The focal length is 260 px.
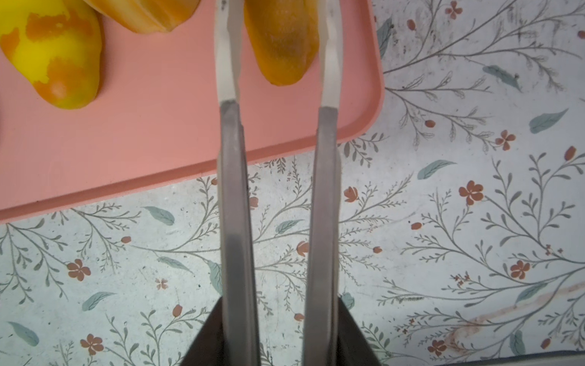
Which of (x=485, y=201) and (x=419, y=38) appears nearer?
(x=419, y=38)

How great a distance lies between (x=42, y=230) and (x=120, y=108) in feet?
0.383

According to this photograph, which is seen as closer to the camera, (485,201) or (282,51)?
(282,51)

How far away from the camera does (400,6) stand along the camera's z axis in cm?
18.8

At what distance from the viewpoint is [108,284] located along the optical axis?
0.214 metres

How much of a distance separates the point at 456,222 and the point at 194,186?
216mm

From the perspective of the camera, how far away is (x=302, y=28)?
15.1 cm

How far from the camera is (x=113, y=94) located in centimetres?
18.5

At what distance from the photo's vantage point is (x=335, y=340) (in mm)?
75

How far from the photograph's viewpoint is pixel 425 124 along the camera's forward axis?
204 millimetres

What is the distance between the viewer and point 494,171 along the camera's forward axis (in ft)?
0.702

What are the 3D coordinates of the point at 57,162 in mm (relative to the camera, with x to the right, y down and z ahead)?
(-184, -16, 192)

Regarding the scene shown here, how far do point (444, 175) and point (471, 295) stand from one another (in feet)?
0.333

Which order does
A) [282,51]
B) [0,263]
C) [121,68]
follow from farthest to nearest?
1. [0,263]
2. [121,68]
3. [282,51]

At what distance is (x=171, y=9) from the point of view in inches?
6.23

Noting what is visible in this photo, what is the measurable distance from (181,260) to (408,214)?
7.52 inches

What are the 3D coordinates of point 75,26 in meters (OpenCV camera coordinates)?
(-0.141, -0.095, 0.154)

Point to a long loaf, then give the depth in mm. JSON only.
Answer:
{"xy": [278, 20], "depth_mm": 146}
